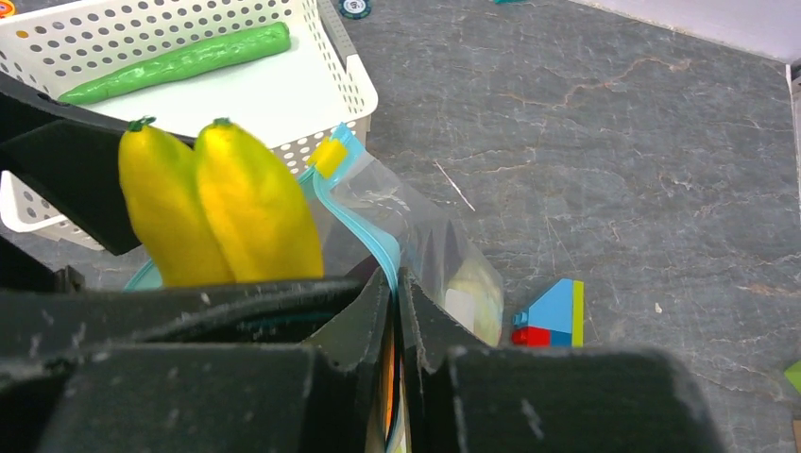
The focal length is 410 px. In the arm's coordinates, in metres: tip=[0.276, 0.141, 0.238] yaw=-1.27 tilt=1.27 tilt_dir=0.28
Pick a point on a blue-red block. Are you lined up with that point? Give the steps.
Blue-red block: at (553, 316)
Going straight down, the gripper lands at: (394, 273)
Gap right in the image ≈ 0.147 m
Gap up in the image ≈ 0.019 m (measured in the arm's xy plane; from this camera angle, the point appears below the landing spot)
Image right, in the arm's axes = (cos(yaw), sin(yaw)) = (cos(-1.27), sin(-1.27)) = (0.296, -0.955)
Image up, in the arm's axes = (-sin(yaw), cos(yaw)) = (0.955, 0.296)
Move = gap right * image right + gap up * image up = 0.147 * (0.296, -0.955) + 0.019 * (0.955, 0.296) = (0.062, -0.135) m
Goal = tip + move = (0.276, 0.141) + (0.062, -0.135) = (0.338, 0.006) m
Distance to move = sqrt(0.062^2 + (-0.135)^2) = 0.149 m
Lined up (within 0.02 m)? 0.149 >= 0.02, so no
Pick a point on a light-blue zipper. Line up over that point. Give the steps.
Light-blue zipper: at (364, 226)
Going straight down, the gripper lands at: (394, 273)
Gap right in the image ≈ -0.011 m
Gap up in the image ≈ 0.013 m
Image right, in the arm's axes = (cos(yaw), sin(yaw)) = (cos(-1.27), sin(-1.27)) = (0.296, -0.955)
Image up, in the arm's axes = (-sin(yaw), cos(yaw)) = (0.955, 0.296)
Move = gap right * image right + gap up * image up = -0.011 * (0.296, -0.955) + 0.013 * (0.955, 0.296) = (0.009, 0.014) m
Goal = tip + move = (0.276, 0.141) + (0.009, 0.014) = (0.285, 0.155) m
Distance to move = sqrt(0.009^2 + 0.014^2) = 0.017 m
Already lined up (within 0.02 m)? 0.017 < 0.02, so yes
